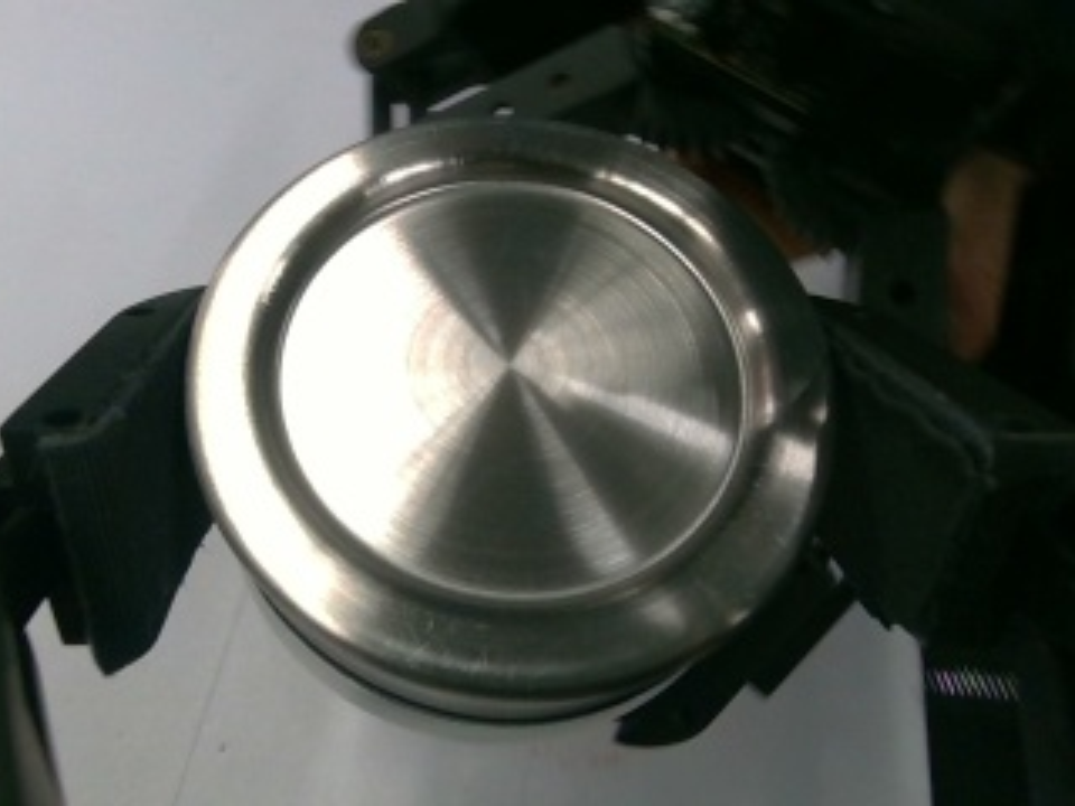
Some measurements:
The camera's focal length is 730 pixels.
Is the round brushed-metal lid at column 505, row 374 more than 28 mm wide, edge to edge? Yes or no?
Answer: Yes
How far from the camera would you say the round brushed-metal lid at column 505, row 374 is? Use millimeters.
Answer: 83
